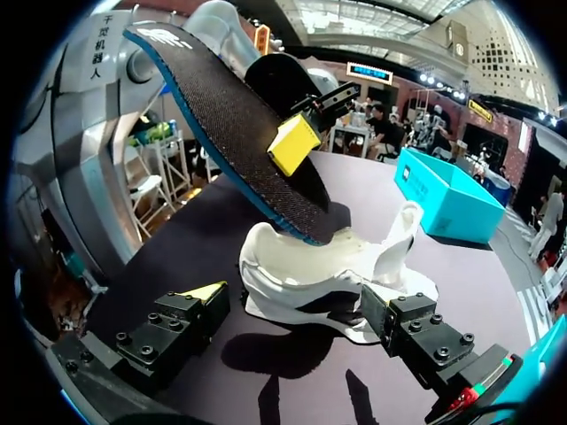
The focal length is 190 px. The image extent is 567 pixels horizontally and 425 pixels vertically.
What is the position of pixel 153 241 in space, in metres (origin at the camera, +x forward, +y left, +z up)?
(0.316, 0.307, -0.050)

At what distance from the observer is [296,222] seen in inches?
4.04

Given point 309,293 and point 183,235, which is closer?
point 309,293

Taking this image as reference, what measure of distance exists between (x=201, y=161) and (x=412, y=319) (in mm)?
1792

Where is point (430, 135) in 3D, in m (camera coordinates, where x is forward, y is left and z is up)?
(3.234, -3.155, 1.951)

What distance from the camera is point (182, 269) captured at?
273mm

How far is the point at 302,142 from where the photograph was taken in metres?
0.12

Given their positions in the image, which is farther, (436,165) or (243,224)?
(436,165)

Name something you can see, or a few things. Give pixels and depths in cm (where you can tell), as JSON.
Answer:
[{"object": "shoe", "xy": [327, 274]}, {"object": "insole", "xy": [240, 124], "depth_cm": 8.9}]

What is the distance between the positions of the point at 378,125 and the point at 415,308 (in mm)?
3273

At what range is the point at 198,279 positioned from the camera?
10.39 inches

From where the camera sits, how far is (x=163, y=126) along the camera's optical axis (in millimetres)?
1388

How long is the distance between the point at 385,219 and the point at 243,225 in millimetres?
351

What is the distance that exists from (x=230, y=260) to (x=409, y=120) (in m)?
6.27

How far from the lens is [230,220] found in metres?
0.40

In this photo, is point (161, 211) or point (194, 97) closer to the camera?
point (194, 97)

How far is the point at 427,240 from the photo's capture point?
1.254 feet

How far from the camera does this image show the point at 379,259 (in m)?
0.14
